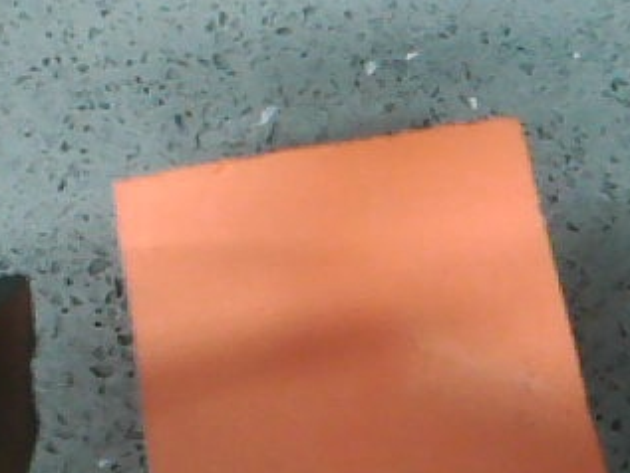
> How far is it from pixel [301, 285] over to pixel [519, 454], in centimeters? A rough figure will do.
4 cm
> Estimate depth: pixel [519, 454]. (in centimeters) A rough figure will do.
13 cm
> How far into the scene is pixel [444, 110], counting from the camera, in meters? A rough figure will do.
0.20 m
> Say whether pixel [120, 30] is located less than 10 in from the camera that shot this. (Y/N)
Y
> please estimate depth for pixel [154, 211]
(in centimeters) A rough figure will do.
14 cm
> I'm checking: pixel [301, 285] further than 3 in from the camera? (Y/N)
Y
